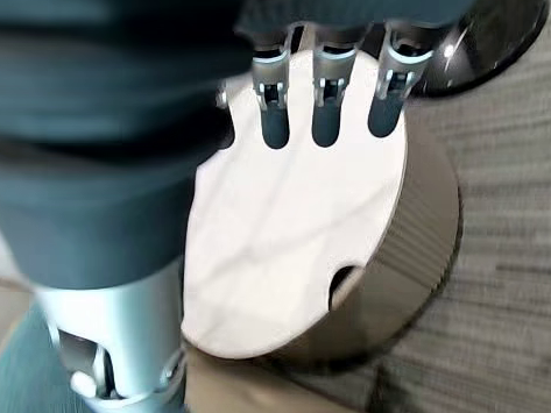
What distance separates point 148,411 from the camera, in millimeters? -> 83 mm
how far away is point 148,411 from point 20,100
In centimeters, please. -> 7.3 cm
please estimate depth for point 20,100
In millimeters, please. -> 41 mm
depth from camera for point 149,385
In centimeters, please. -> 7.9 cm
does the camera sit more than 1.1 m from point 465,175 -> no
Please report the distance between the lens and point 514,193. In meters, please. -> 0.676 m
